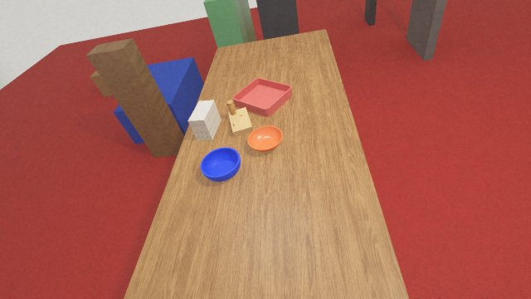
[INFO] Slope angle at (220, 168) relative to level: 1 degree
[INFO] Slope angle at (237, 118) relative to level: 2 degrees
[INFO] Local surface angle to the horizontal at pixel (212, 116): 90 degrees
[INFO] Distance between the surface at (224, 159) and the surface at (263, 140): 14.1 cm
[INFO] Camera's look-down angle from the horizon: 43 degrees
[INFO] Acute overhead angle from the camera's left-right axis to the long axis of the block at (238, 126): 77 degrees
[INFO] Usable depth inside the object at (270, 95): 3.0 cm
